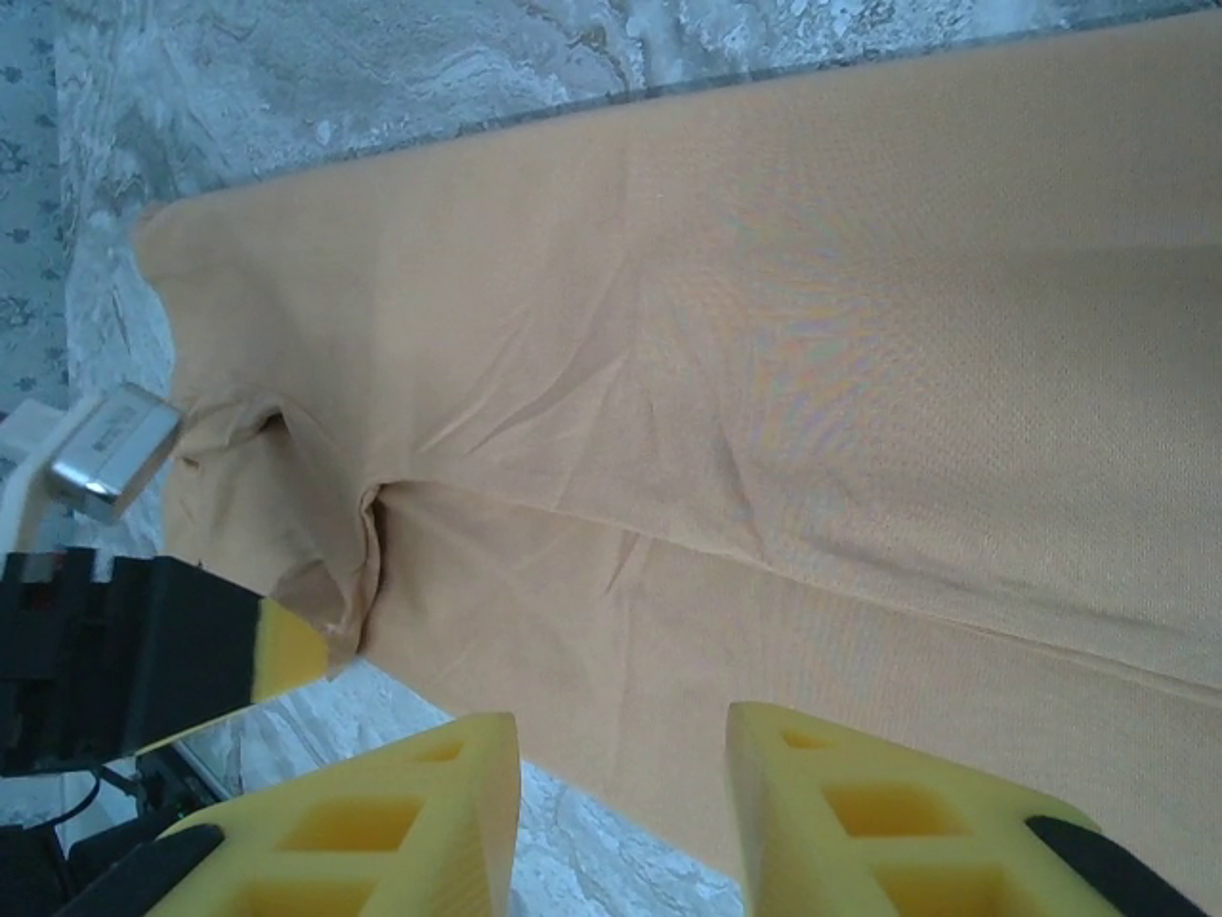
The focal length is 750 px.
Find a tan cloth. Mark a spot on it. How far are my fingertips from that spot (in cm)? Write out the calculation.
Where the fingertips would meet: at (622, 741), depth ≈ 9.3 cm
Tan cloth: at (799, 392), depth ≈ 18.7 cm
Ahead = object depth − fingertip depth = 18.7 − 9.3 = 9.4 cm
Right of the fingertips ≈ 4.5 cm
Down from the fingertips ≈ -5.2 cm
Straight-line distance = √(ahead² + right² + down²) = √(9.4² + 4.5² + (-5.2)²) = 11.6 cm
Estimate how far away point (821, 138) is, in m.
0.177
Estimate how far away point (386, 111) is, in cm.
28.3
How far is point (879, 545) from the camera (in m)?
0.177
